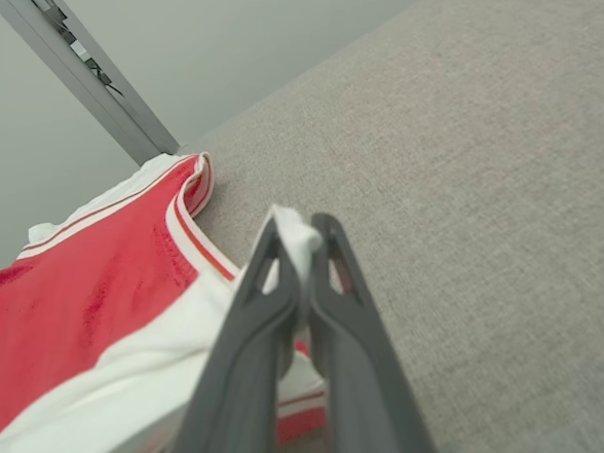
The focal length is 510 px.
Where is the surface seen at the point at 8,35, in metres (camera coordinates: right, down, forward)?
(-0.361, -0.236, 0.604)

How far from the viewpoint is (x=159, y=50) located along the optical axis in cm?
65.8

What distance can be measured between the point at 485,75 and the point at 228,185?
6.50 inches

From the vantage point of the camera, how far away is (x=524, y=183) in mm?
204

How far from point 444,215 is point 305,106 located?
173mm

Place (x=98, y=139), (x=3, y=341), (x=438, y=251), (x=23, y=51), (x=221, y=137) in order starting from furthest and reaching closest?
(x=98, y=139)
(x=23, y=51)
(x=221, y=137)
(x=3, y=341)
(x=438, y=251)

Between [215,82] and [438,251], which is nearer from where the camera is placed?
[438,251]

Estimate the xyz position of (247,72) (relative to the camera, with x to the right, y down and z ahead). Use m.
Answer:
(-0.077, -0.217, 0.695)

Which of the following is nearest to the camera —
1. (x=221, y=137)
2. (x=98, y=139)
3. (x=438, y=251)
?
(x=438, y=251)

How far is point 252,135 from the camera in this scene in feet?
1.184

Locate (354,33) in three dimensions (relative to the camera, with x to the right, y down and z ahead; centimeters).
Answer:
(7.4, -27.1, 68.7)

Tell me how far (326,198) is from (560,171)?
108 mm

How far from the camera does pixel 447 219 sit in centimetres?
20.9

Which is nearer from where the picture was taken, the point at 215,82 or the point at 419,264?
the point at 419,264

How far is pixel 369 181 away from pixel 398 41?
0.160m

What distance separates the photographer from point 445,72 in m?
0.291

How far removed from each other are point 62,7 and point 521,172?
61.2cm

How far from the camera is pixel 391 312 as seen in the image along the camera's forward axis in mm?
190

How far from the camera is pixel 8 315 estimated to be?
1.026 ft

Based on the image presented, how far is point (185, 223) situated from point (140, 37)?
47.1 centimetres

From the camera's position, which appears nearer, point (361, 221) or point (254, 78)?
point (361, 221)

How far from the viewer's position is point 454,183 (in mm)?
222

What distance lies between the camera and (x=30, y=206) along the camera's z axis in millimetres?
730
